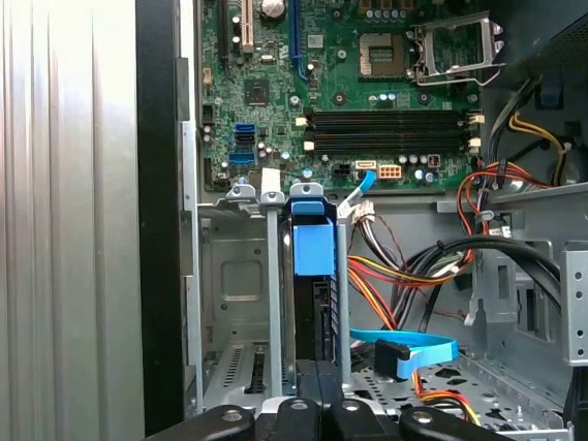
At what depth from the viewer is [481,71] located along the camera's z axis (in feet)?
1.133

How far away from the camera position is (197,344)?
0.199 metres

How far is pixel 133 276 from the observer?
1.193 ft

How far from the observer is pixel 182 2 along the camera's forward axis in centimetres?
20.4

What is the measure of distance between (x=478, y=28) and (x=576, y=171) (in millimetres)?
155

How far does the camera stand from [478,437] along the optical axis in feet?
0.323

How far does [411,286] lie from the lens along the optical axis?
0.302 m

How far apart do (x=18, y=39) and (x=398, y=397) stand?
1.435 ft

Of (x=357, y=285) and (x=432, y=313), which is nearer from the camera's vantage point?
(x=357, y=285)

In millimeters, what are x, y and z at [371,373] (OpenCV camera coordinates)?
(60, 118, 313)

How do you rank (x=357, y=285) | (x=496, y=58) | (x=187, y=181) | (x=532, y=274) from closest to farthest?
1. (x=187, y=181)
2. (x=532, y=274)
3. (x=357, y=285)
4. (x=496, y=58)

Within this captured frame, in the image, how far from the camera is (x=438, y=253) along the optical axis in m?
0.317

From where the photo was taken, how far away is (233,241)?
0.366 m

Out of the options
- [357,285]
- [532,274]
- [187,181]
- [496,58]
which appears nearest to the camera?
[187,181]

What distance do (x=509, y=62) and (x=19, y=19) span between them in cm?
42.9

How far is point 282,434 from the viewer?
0.097 metres

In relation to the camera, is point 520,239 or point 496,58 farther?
point 496,58

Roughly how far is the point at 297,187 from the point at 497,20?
0.864 feet

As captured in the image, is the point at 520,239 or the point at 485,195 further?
the point at 485,195

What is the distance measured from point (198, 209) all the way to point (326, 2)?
248mm

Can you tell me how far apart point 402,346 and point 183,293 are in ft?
0.340

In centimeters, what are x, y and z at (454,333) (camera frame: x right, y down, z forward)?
(14.6, 10.3, 37.2)

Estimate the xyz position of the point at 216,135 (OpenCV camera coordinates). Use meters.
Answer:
(-0.067, -0.073, 0.353)
